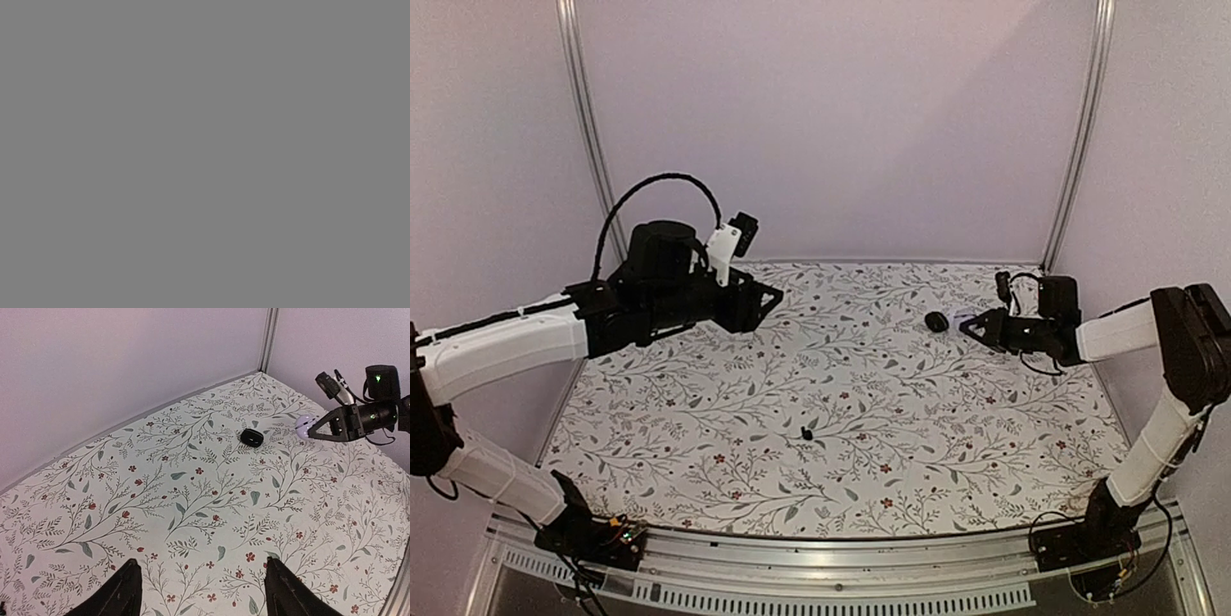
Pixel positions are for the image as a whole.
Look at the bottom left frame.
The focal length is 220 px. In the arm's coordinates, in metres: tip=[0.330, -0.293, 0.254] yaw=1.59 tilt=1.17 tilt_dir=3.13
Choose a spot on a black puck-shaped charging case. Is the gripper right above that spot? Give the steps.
Black puck-shaped charging case: at (251, 438)
Where the gripper would land: (193, 603)
Offset right in the picture ≈ 0.125 m
Offset up in the picture ≈ 0.340 m
Picture right, in the arm's axes = (cos(yaw), sin(yaw)) = (cos(1.59), sin(1.59)) = (-0.019, 1.000)
Picture up, in the arm's axes = (-sin(yaw), cos(yaw)) = (-1.000, -0.019)
Move = offset right × picture right + offset up × picture up = 0.125 × (-0.019, 1.000) + 0.340 × (-1.000, -0.019) = (-0.342, 0.119) m
Goal = tip + move = (0.330, -0.293) + (-0.342, 0.119) = (-0.012, -0.174) m
Distance to move = √((-0.342)² + 0.119²) = 0.362 m
Lined up (within 0.02 m)? 0.362 ≥ 0.02, so no
